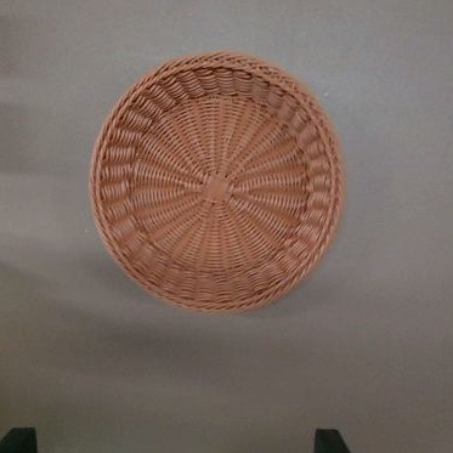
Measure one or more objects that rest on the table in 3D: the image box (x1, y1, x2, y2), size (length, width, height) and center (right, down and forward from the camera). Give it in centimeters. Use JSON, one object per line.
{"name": "brown wicker basket", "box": [91, 52, 345, 313], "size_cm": [28.4, 28.2, 5.8], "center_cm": [-1.2, -4.3, 57.3]}

